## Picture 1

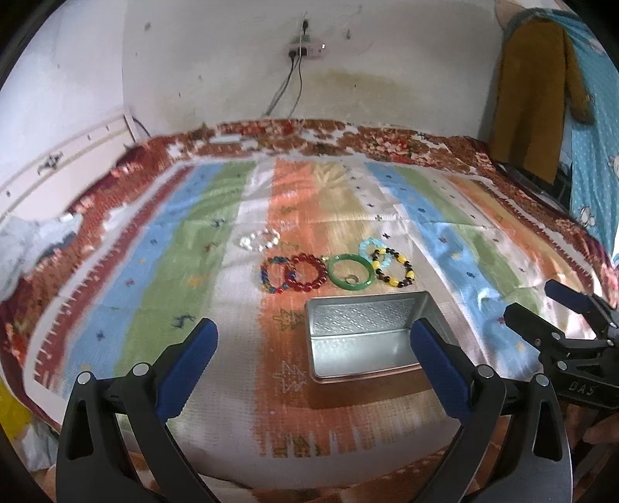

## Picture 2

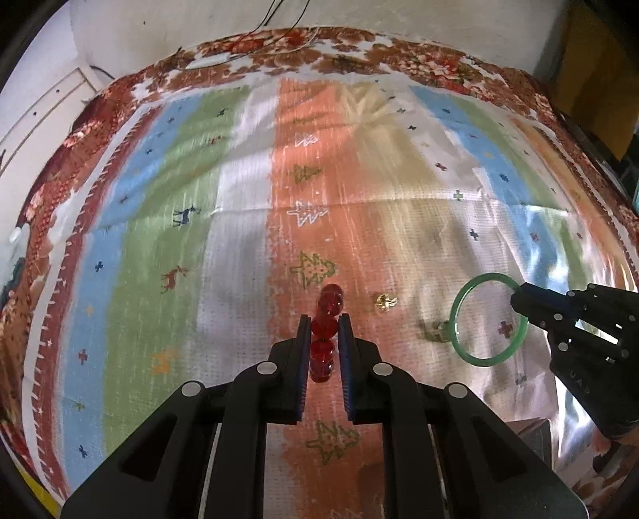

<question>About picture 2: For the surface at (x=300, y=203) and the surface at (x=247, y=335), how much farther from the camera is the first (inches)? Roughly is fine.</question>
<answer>3 inches</answer>
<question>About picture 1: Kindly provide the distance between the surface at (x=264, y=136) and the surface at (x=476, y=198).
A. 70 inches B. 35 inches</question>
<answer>B.</answer>
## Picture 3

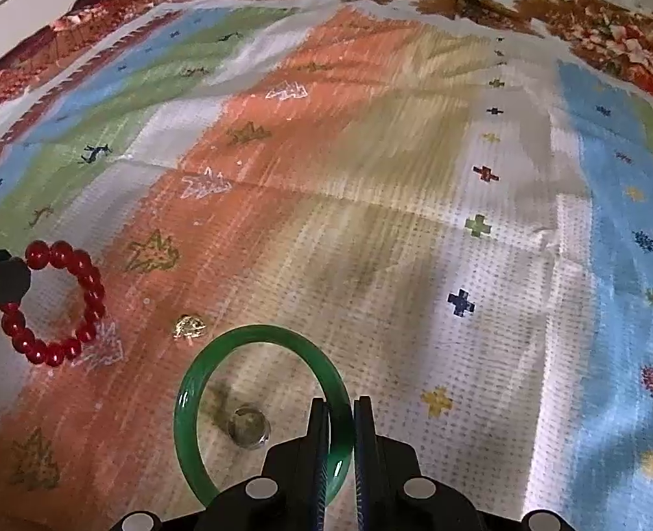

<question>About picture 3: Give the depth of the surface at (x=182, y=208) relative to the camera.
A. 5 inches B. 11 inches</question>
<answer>B.</answer>
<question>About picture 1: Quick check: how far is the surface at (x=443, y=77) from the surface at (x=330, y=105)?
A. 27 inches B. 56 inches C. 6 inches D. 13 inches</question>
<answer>A.</answer>
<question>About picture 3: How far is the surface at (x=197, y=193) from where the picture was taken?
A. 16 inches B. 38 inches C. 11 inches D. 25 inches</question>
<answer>C.</answer>
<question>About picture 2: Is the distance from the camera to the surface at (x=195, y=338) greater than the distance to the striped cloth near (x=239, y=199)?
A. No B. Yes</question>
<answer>A.</answer>
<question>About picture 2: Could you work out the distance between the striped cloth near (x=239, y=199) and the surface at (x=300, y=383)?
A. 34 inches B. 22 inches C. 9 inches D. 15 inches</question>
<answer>C.</answer>
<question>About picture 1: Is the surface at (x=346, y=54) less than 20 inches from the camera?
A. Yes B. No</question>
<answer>B.</answer>
